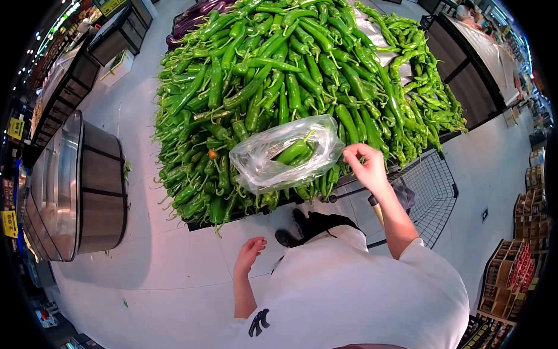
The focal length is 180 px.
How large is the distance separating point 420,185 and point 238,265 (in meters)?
1.354

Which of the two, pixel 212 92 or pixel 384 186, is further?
pixel 212 92

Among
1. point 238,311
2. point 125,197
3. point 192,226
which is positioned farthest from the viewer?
point 125,197

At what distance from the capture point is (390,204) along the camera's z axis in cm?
34.4

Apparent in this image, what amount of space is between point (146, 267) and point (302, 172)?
6.572 feet

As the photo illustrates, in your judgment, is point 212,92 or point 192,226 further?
point 192,226

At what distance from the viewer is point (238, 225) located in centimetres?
151.0

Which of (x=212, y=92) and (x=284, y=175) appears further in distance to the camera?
(x=212, y=92)

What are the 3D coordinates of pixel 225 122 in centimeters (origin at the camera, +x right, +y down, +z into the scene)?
(-15.4, -14.8, 49.8)

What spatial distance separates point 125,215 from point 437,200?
303.4 cm

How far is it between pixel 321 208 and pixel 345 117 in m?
1.187

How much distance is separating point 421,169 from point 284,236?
47.36 inches

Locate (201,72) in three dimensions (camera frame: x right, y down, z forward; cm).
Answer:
(-22.7, -29.7, 44.0)

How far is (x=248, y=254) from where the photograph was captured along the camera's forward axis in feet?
1.673

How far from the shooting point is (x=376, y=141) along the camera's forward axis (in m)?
0.501

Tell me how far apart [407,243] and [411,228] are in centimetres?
4.3

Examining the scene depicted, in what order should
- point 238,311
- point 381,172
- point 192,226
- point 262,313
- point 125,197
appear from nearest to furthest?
point 262,313, point 381,172, point 238,311, point 192,226, point 125,197

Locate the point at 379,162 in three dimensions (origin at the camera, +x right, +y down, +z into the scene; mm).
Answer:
(210, -26, 342)

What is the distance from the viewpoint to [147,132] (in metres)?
1.656

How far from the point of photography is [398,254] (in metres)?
0.375

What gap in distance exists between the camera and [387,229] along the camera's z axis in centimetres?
37.6

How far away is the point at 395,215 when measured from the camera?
34.2 cm

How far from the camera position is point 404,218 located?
34.6 cm
